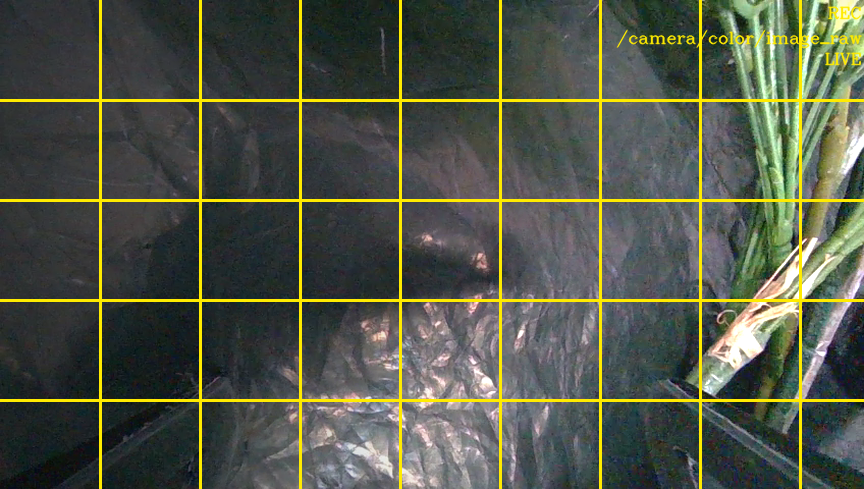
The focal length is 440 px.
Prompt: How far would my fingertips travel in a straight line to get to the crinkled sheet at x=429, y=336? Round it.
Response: Approximately 3 cm.

